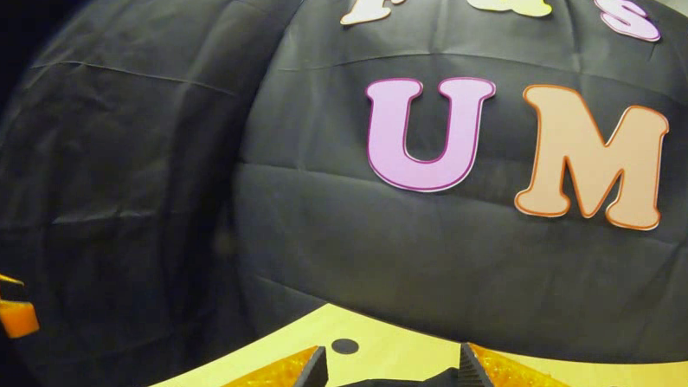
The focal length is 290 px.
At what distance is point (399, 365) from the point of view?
0.400 meters

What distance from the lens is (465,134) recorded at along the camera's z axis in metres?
0.547

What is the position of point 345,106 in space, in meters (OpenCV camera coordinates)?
(-0.002, -0.252, 0.695)

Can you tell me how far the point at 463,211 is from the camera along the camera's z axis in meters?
0.542

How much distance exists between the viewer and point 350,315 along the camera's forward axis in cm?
60.8

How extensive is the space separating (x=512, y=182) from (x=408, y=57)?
1.367ft

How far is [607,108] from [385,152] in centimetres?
51.6

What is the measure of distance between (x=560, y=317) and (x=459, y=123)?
51.6 centimetres

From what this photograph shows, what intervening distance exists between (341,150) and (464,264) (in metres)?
0.412

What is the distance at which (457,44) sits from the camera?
0.564 m

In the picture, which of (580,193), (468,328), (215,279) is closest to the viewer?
(580,193)

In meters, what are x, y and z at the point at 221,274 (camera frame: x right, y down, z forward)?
(-0.419, 0.281, 0.863)

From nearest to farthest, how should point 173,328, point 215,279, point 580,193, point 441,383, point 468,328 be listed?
point 441,383 → point 580,193 → point 468,328 → point 173,328 → point 215,279

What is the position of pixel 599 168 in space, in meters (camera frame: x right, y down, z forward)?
(0.485, -0.089, 0.394)

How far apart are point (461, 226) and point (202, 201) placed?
69.9 cm

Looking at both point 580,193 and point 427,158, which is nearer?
point 580,193

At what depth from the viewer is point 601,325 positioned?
0.352 m

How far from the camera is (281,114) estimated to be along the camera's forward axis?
0.803m

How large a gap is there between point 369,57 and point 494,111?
14.01 inches

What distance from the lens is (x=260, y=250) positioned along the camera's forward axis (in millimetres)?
831

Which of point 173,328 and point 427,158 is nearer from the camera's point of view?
point 427,158

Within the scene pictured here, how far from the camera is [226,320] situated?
2.880 feet

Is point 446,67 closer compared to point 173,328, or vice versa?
point 446,67
